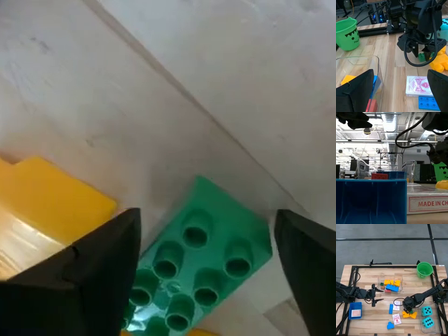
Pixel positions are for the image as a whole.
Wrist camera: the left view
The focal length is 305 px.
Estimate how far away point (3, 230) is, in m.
0.087
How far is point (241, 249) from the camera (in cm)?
9.2
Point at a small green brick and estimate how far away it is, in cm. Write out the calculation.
Location: (200, 262)
Endpoints: (151, 244), (225, 297)
Span in pixels = √((225 − 151)² + (297 − 244)²) = 91 px
Physical span ≈ 2.9 cm
Distance from the camera = focal length × physical span / span in pixels = 305 × 2.9 / 91 = 9.7 cm
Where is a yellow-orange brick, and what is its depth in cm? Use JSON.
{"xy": [13, 215], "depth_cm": 8.5}
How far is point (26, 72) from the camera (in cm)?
10.1
